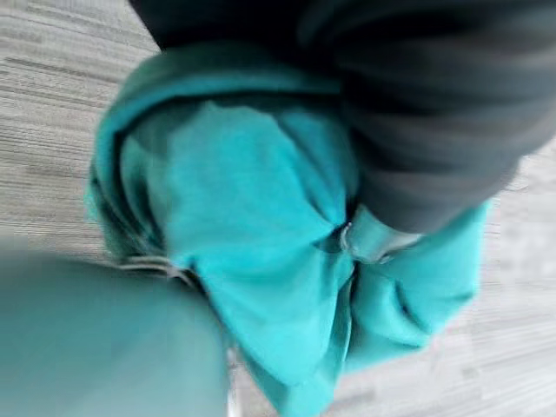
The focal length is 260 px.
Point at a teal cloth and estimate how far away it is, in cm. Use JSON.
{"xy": [224, 174], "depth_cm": 7.7}
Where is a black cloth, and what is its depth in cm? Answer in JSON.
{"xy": [448, 97], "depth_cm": 5.7}
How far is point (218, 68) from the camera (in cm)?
7.0
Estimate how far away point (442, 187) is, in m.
0.072
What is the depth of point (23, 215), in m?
0.442
